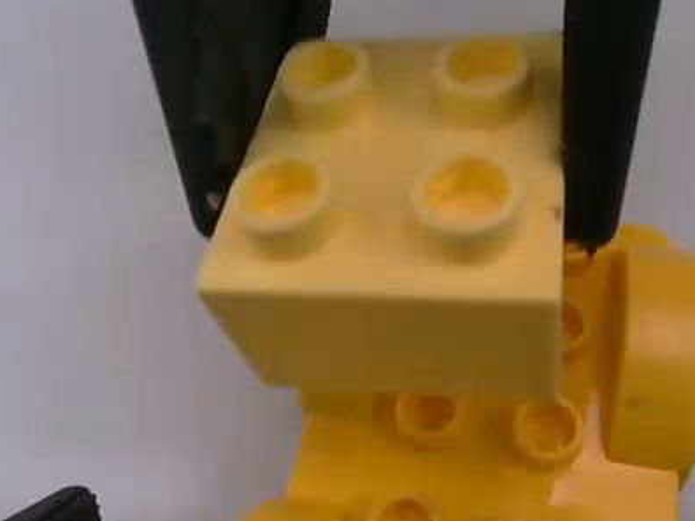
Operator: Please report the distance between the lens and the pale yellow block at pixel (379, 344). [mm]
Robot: Roughly 65 millimeters from the viewpoint.
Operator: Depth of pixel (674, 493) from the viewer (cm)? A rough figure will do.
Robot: The depth is 8 centimeters.
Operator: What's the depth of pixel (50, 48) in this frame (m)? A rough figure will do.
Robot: 0.20 meters.
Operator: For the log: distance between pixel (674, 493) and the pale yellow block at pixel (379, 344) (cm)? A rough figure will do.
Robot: It's about 4 centimeters.
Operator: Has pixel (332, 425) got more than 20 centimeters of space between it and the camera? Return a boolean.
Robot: false
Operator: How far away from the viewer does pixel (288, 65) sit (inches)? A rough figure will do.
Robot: 3 inches, roughly.
